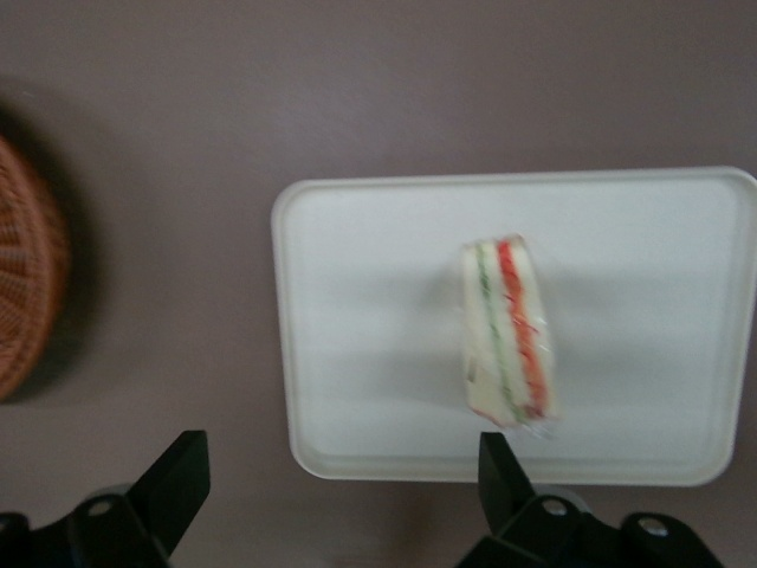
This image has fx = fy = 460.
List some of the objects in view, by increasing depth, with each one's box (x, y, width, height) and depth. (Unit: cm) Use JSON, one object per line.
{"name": "brown wicker basket", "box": [0, 137, 70, 263], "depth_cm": 34.5}
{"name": "white plastic tray", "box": [273, 168, 484, 317], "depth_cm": 36.7}

